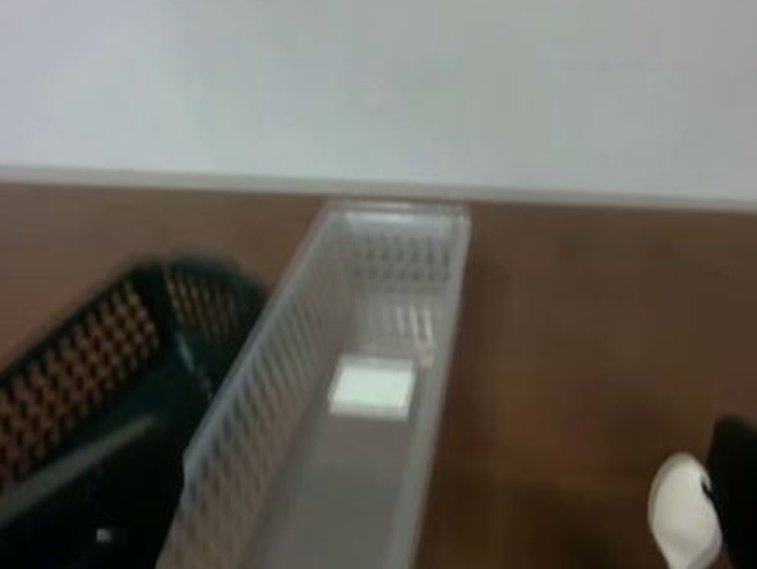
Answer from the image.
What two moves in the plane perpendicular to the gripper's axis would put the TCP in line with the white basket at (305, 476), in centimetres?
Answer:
Left 8.6 centimetres, down 21.7 centimetres
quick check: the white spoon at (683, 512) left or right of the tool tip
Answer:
Right
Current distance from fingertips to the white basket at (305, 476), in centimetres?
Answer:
31.2 centimetres
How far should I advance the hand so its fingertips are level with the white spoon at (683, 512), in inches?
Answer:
6.8 inches
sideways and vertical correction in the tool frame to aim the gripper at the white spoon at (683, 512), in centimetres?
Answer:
Right 15.0 centimetres, down 21.0 centimetres
